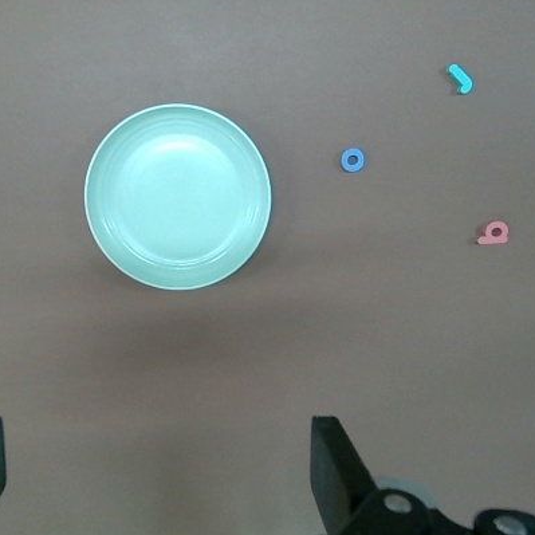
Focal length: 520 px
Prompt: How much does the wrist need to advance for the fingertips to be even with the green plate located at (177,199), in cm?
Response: Estimated 41.5 cm.

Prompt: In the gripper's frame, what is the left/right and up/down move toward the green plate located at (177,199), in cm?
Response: Shift 0.6 cm to the left and 6.1 cm up.

